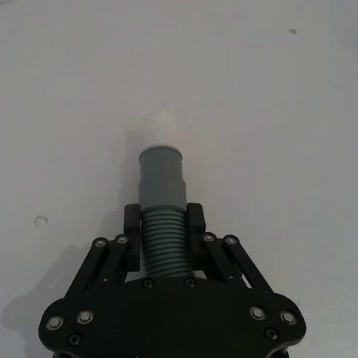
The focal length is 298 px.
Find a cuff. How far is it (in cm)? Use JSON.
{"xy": [160, 177], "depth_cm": 17.2}
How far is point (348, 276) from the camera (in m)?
0.178
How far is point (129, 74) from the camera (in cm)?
27.0
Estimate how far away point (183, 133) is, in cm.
23.1
